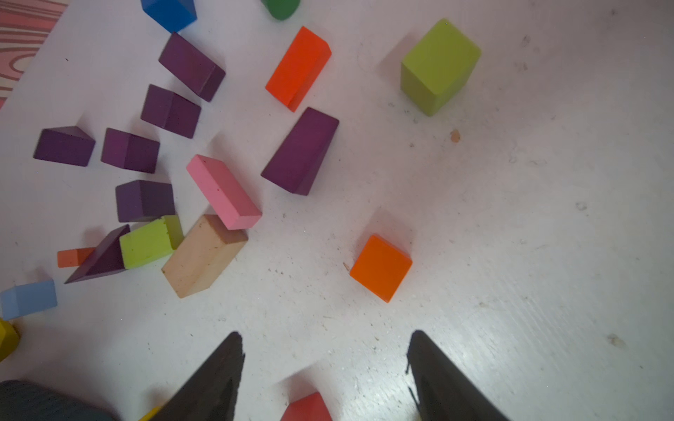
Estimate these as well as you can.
To move the plain wood block @ (205, 255) farther from the middle of the picture, which way would it have to go, right or left? left
If a tool sits on the left side of the plain wood block @ (205, 255) in the camera's view and pushes it sideways, will the plain wood block @ (205, 255) move away from the gripper? no
